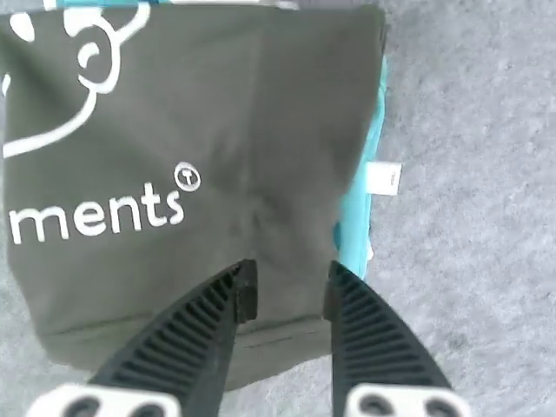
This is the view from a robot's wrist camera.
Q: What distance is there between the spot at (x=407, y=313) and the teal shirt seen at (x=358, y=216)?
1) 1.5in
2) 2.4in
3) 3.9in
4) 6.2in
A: 3)
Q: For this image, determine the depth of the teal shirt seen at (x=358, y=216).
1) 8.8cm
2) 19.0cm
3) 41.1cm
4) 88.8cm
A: 2)
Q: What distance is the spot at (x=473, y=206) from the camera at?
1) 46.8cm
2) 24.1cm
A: 2)
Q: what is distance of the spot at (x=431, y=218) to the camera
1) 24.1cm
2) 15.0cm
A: 1)
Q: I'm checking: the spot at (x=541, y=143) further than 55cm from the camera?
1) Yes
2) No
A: 2)
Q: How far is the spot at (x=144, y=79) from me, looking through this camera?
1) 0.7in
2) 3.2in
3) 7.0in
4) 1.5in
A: 3)
